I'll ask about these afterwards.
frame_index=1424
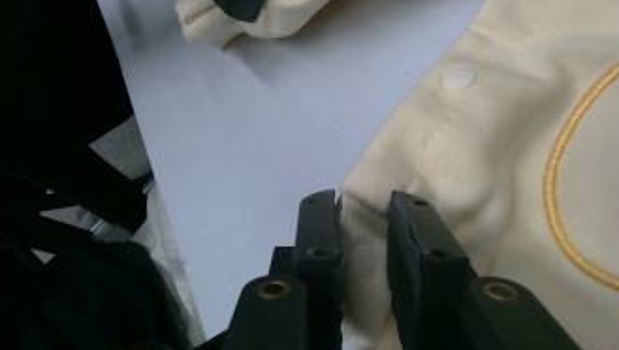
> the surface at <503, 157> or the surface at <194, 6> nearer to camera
It's the surface at <503, 157>.
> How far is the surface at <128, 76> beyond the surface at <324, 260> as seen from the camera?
By about 9.0 inches.
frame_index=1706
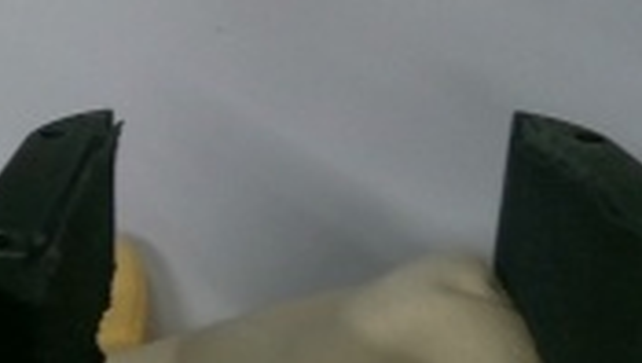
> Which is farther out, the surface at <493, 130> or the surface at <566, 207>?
Looks like the surface at <493, 130>.
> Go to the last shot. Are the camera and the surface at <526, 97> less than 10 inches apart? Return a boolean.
true
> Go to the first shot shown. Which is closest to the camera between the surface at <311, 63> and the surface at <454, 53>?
The surface at <454, 53> sits closer.
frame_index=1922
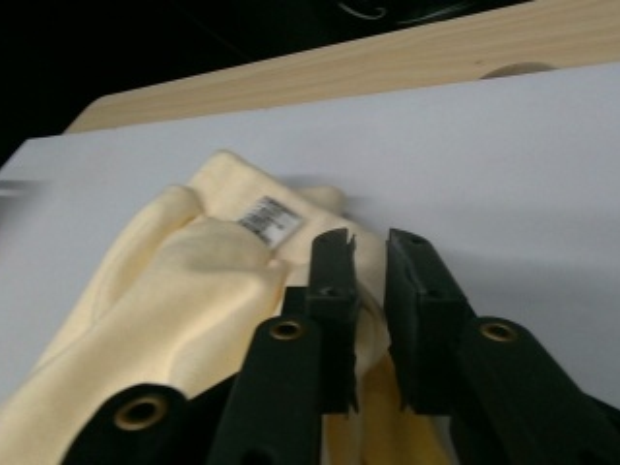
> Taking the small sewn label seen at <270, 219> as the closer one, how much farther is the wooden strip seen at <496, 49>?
Estimated 4.2 inches.
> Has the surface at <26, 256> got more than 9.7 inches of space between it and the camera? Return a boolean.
true
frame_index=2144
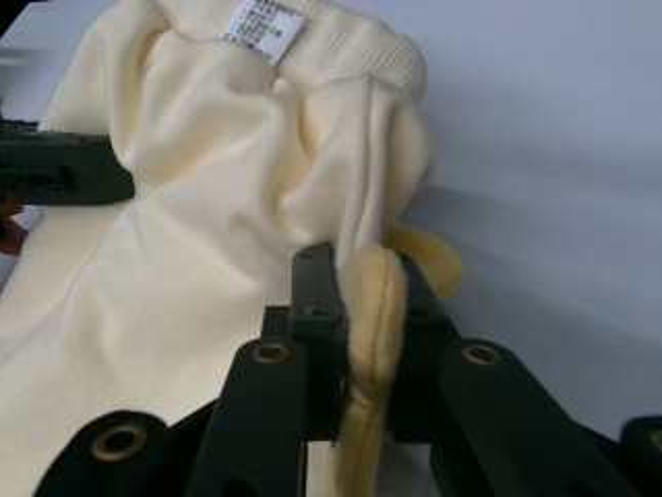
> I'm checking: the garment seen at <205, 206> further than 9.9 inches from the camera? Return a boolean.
false
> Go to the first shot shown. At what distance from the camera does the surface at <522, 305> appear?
It's roughly 2.4 inches from the lens.
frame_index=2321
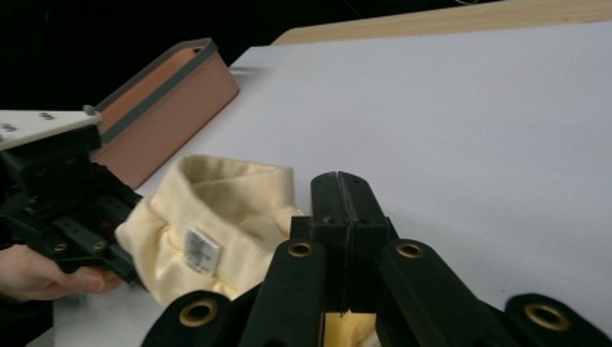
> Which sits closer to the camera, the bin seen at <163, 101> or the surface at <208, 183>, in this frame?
The surface at <208, 183> is the nearer one.
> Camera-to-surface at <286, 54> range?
Around 21.6 inches.
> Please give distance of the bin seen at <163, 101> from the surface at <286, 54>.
roughly 8.7 inches
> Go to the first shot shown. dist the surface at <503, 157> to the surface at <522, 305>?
I get 1.8 inches.
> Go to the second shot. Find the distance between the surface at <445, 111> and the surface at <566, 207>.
Around 2.2 inches, point to point.
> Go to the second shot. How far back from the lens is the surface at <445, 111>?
5.5 inches.
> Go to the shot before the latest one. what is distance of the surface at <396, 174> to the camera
3.6 inches.
